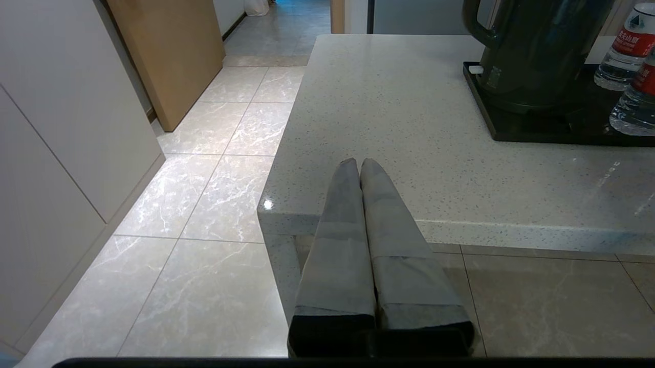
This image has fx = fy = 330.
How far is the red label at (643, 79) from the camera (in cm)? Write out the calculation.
Actual size ≈ 3.6 cm
Edge pixels: (643, 63), (643, 92)
Apparent size = 92 - 63 = 29 px
Distance from the camera = focal length × actual size / apparent size = 330 × 3.6 / 29 = 41.0 cm
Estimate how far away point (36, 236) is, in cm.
98.3
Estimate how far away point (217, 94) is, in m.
2.305
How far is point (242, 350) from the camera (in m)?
0.965
